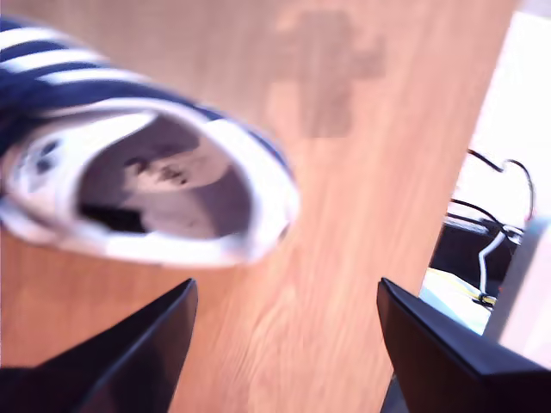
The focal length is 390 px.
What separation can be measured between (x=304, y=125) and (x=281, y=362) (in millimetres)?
170

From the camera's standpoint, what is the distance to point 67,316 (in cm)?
27.8

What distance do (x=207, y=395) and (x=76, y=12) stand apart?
0.902ft

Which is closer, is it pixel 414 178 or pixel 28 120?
pixel 28 120

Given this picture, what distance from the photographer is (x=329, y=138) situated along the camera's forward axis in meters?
0.26

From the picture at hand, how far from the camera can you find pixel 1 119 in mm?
171

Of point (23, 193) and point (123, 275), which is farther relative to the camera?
point (123, 275)

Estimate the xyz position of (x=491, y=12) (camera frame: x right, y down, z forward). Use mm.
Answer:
(131, -121, 244)

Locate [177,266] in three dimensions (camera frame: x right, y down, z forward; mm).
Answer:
(-72, 42, 274)

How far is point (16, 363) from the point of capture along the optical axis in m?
0.28

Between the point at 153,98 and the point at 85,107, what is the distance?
29mm

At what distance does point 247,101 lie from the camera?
10.03 inches

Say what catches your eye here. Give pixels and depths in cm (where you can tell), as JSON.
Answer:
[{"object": "table", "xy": [362, 216], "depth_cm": 26.7}, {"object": "blue shoe", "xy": [130, 172]}]

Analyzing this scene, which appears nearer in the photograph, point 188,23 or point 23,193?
point 23,193

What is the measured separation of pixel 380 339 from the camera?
0.924ft

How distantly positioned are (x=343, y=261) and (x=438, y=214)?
0.233ft

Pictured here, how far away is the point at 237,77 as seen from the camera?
0.829 ft

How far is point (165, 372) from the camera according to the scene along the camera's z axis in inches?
4.09
